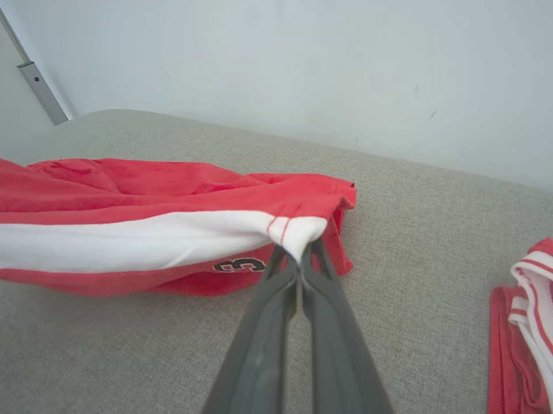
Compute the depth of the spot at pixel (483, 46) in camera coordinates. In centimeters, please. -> 33.1
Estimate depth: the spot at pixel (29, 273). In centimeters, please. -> 15.1
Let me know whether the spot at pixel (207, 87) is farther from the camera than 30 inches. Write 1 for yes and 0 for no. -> 0
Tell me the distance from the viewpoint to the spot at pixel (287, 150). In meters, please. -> 0.351
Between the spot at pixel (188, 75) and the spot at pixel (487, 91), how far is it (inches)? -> 22.0
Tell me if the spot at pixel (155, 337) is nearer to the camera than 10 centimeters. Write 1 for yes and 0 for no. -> 0
